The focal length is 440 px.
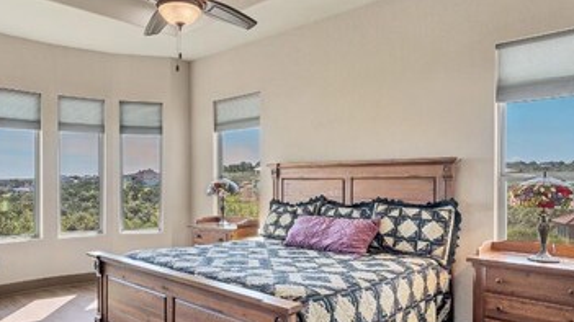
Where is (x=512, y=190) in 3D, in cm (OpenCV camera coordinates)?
(159, 22, 332)

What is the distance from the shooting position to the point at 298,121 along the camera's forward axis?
478 cm

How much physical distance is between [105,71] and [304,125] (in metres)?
2.63

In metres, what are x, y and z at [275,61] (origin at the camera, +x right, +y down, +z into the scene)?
(-0.15, -1.09, 4.99)

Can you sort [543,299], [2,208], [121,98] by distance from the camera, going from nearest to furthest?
1. [543,299]
2. [2,208]
3. [121,98]

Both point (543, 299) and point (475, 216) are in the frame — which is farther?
point (475, 216)

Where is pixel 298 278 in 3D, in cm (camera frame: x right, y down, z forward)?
(6, 69, 254)

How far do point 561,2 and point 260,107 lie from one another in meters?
2.89

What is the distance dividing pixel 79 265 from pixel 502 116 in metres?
4.71

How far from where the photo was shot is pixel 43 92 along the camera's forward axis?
490cm

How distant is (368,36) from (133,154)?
10.6 feet

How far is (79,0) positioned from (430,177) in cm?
351

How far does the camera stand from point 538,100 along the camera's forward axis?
3482 millimetres

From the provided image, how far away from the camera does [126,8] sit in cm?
442

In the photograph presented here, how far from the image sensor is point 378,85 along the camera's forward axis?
418 cm

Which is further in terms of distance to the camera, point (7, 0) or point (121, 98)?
point (121, 98)

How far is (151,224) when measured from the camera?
5640 mm

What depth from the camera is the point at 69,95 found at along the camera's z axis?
16.8 ft

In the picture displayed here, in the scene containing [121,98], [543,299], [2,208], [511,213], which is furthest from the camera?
[121,98]

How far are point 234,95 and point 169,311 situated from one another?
127 inches

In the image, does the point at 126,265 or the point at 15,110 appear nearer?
the point at 126,265

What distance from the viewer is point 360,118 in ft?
14.1

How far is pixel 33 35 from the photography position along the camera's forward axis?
183 inches
